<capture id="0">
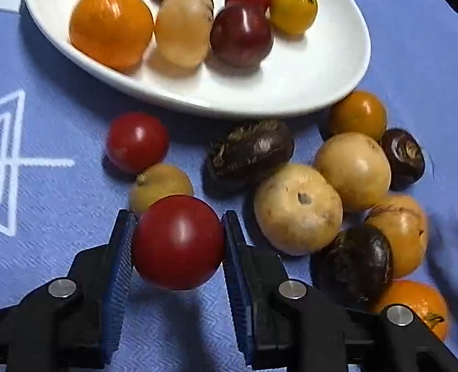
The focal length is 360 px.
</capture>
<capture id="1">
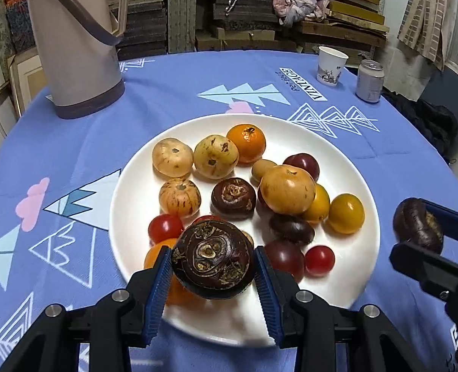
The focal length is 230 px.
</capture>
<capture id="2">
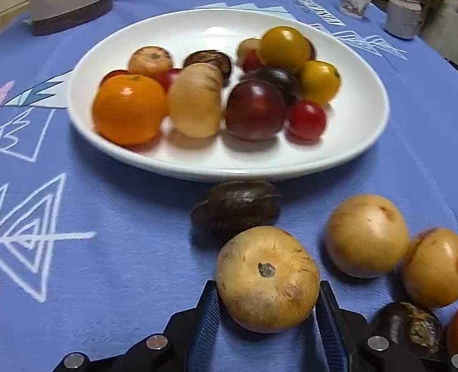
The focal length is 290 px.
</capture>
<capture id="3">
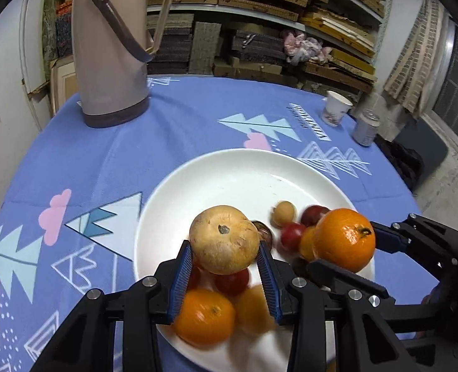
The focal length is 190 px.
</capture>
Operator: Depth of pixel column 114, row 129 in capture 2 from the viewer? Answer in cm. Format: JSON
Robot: {"value_cm": 15.4}
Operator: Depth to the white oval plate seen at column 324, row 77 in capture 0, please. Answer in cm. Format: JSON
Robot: {"value_cm": 23.6}
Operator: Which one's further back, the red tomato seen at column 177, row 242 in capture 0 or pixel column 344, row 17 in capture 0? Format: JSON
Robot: {"value": "pixel column 344, row 17 in capture 0"}
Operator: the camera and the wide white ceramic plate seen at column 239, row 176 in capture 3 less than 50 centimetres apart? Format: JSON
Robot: {"value": true}
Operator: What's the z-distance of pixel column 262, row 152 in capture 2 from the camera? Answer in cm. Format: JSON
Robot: {"value_cm": 18.4}
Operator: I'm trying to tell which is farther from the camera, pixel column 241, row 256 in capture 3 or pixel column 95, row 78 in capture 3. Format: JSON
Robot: {"value": "pixel column 95, row 78 in capture 3"}
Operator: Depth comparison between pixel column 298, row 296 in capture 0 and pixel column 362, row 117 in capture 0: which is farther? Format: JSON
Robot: {"value": "pixel column 362, row 117 in capture 0"}
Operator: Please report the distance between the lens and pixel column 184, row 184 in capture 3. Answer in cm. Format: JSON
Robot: {"value_cm": 21.1}
